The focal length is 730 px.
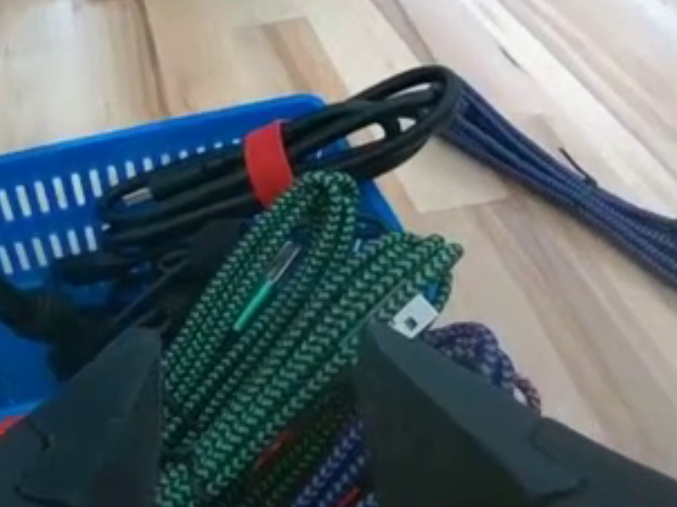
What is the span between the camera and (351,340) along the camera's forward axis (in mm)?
161

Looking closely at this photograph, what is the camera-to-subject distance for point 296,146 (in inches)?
9.22

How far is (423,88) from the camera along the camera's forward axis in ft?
0.77

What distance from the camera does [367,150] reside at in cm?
22.6

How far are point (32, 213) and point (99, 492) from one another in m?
0.22

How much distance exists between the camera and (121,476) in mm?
69

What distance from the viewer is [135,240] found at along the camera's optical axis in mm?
228

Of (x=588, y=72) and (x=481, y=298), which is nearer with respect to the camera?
(x=481, y=298)

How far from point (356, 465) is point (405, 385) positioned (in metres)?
0.08

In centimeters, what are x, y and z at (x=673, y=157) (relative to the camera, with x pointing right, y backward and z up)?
(14.6, -35.5, 4.3)

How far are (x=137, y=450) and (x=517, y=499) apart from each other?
0.04 m

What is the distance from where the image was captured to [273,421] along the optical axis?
15.4 cm

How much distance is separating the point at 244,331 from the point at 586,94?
27.1 cm

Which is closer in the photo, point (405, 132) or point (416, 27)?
point (405, 132)

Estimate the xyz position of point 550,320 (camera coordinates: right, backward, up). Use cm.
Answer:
(7.5, -28.6, -2.4)

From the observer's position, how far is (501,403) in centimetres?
8.4

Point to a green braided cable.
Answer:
[267,282]

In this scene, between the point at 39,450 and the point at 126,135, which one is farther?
the point at 126,135
